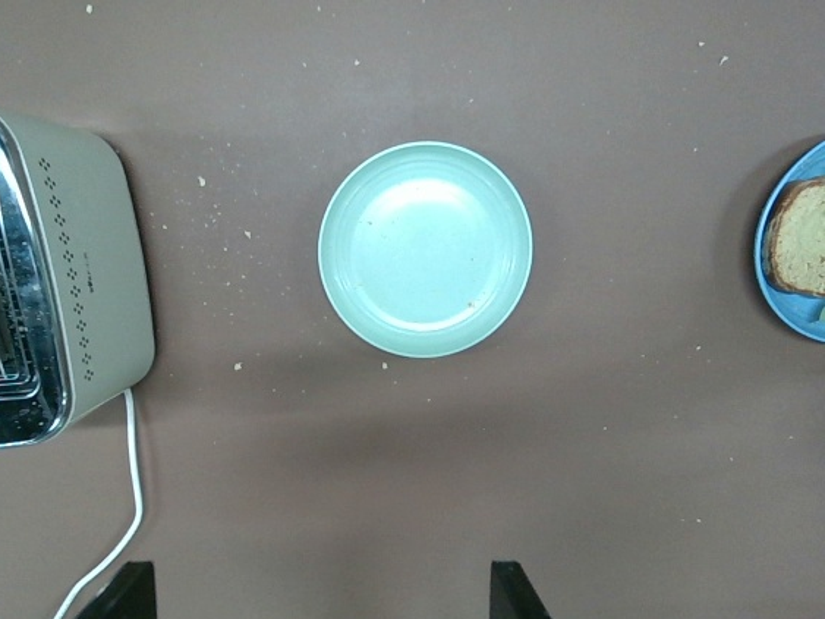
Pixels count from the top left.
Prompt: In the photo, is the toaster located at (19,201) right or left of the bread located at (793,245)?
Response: left

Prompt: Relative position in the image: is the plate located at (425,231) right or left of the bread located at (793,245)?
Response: left

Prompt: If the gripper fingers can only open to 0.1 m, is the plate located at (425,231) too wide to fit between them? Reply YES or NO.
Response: YES

